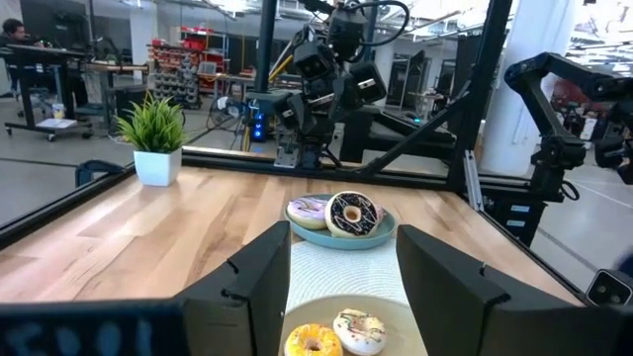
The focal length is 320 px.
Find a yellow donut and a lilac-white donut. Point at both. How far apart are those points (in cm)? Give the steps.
Yellow donut: pixel (313, 340), depth ≈ 25.9 cm
Lilac-white donut: pixel (307, 208), depth ≈ 47.9 cm
Gap across the image ≈ 9.1 cm
Depth gap = 47.9 - 25.9 = 22.0 cm
Distance = √(gap across the image² + depth gap²) = √(9.1² + 22.0²) = 23.8 cm
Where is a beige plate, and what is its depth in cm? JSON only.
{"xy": [317, 311], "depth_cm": 28.9}
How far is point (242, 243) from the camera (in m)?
0.47
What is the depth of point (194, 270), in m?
0.39
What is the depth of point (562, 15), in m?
2.78
